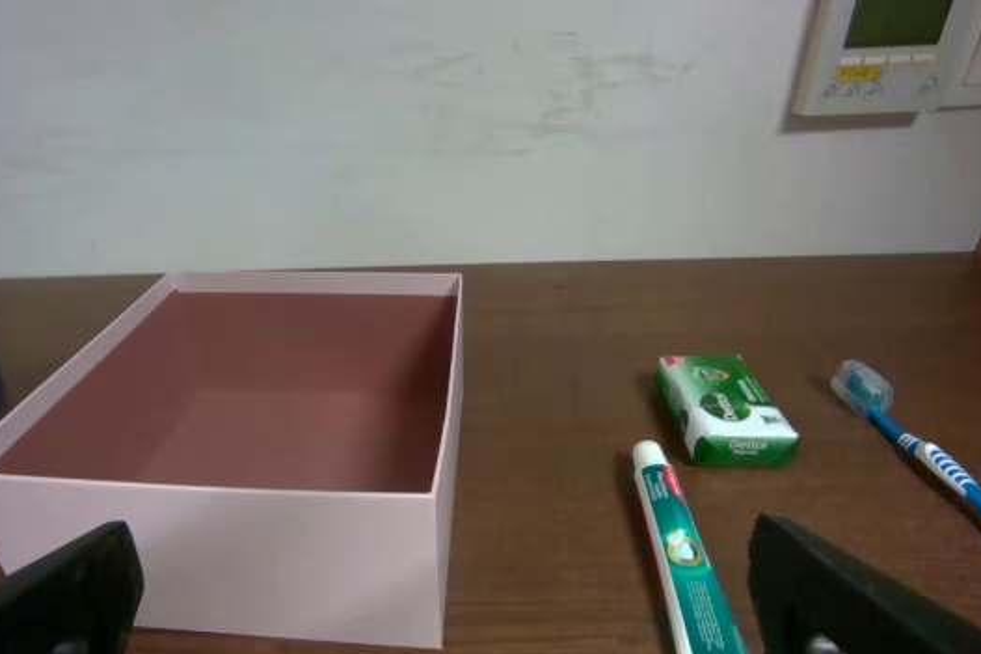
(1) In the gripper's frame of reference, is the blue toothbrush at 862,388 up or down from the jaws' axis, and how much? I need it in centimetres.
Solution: You'd move 12.3 centimetres down.
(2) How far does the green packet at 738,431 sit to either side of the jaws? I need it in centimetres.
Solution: 17.3 centimetres right, roughly.
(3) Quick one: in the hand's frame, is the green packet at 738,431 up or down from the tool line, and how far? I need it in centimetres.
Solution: Move 12.0 centimetres down.
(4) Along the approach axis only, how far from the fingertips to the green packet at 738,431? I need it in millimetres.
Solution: 215 millimetres.
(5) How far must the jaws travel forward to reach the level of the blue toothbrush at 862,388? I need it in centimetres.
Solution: I'd say 26.9 centimetres.
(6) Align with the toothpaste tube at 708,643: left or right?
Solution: My answer: right.
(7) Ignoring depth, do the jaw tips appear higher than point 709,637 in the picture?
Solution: Yes.
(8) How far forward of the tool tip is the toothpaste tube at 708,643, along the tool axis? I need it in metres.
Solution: Something like 0.097 metres.
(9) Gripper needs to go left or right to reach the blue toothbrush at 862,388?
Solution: My answer: right.
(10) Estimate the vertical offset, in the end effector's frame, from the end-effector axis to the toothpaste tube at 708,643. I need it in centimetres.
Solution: You'd move 14.4 centimetres down.
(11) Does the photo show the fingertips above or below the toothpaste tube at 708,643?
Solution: The fingertips appear above the toothpaste tube at 708,643 in the photo.
